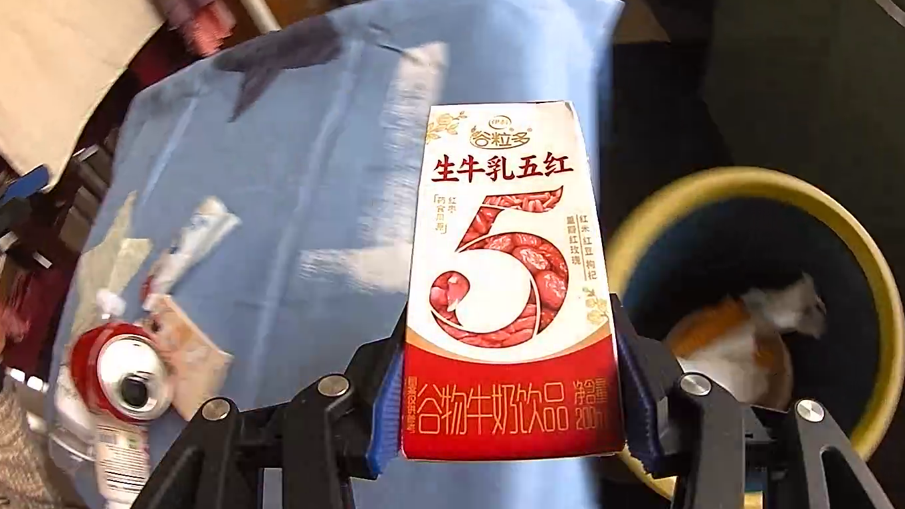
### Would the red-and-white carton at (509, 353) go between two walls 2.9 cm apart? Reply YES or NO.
NO.

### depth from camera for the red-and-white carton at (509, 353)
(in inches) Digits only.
3.5

